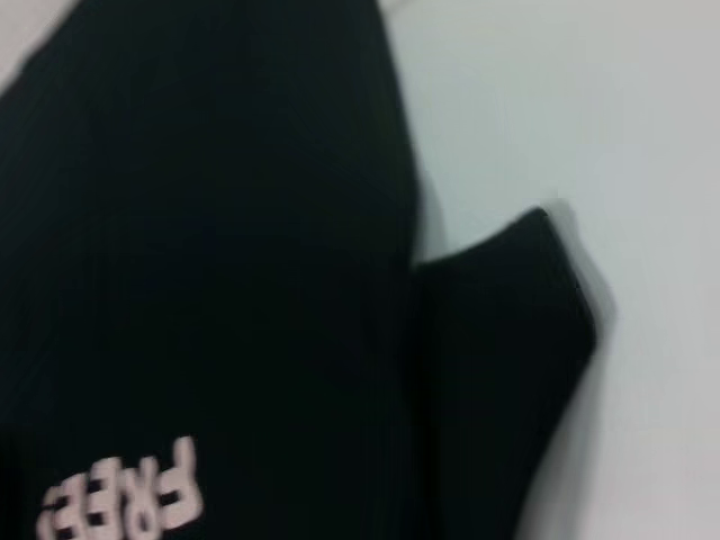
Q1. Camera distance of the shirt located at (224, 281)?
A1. 40.8 centimetres

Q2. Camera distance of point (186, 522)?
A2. 38.5 centimetres

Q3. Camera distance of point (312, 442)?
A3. 33.5 centimetres

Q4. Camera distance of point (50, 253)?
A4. 57.0 centimetres

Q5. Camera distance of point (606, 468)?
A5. 24.4 centimetres

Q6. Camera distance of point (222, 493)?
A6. 37.0 centimetres

